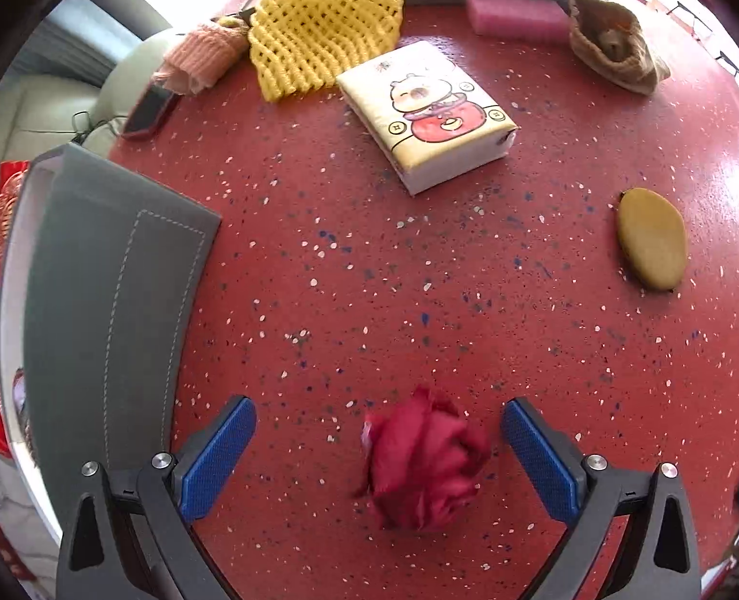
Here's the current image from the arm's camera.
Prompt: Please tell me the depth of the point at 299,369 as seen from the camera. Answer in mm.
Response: 118

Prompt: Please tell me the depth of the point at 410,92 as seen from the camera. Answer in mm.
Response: 94

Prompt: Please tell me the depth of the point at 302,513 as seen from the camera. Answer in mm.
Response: 113

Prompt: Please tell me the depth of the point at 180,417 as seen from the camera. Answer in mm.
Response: 131

